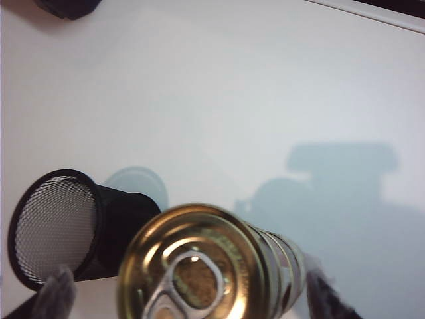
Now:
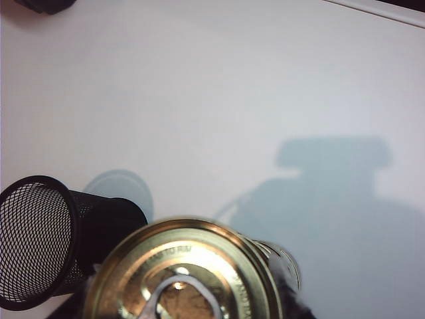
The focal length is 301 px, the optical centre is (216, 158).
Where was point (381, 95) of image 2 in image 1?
[386, 99]
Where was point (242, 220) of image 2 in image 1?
[251, 215]
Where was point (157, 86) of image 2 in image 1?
[173, 89]
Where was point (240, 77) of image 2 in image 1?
[251, 81]
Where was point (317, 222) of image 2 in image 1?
[322, 218]
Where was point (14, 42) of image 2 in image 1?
[37, 45]
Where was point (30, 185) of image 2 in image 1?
[58, 178]
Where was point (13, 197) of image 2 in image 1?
[41, 189]
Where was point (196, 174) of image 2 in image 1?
[208, 172]
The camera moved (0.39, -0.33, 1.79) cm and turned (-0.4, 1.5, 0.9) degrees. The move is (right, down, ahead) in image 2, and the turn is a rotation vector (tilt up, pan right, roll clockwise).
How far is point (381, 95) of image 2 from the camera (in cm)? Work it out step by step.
In image 1: (386, 99)
Lens distortion: small
With the camera's turn undone = (386, 99) rotated by (0.4, -1.5, -0.9) degrees = (375, 95)
Disparity in x = 375 - 381 = -6 px, too small to triangulate
Estimated depth ≈ 25.9 cm
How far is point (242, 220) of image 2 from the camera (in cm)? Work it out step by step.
In image 1: (251, 215)
Lens distortion: small
With the camera's turn undone = (251, 215) rotated by (0.4, -1.5, -0.9) degrees = (244, 212)
Disparity in y = 212 - 220 = -8 px, too small to triangulate
Estimated depth ≈ 26.8 cm
